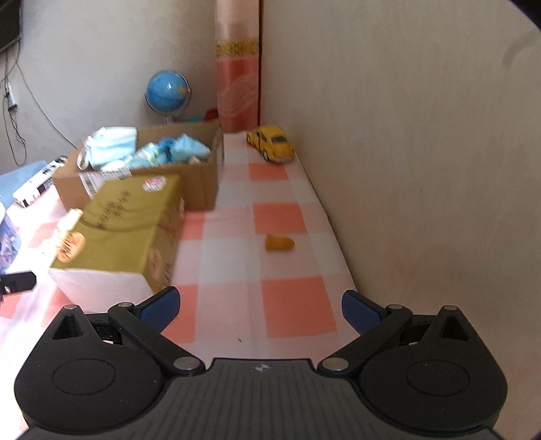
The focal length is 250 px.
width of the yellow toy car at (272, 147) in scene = 54 mm
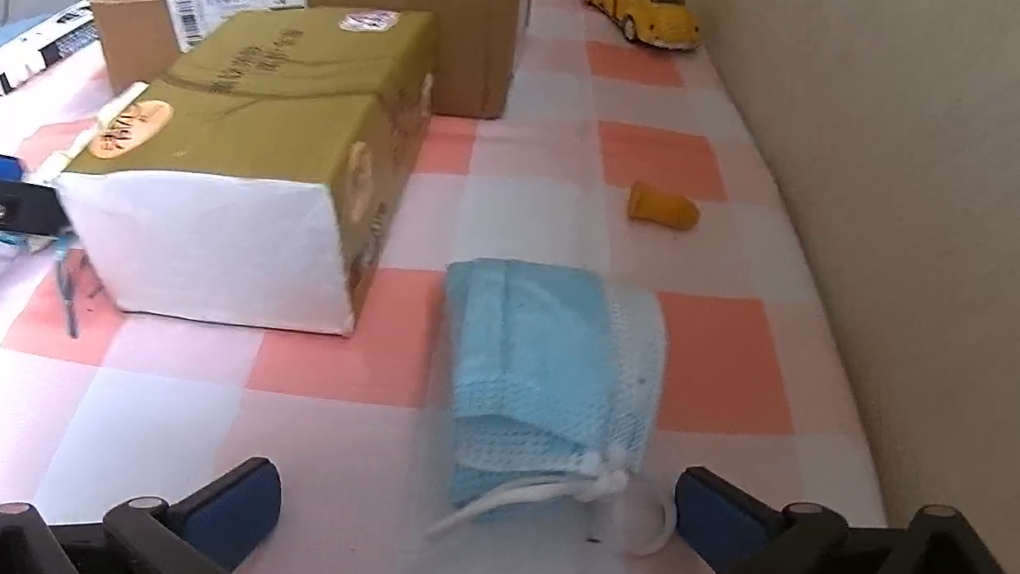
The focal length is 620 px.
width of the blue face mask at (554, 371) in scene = 48 mm
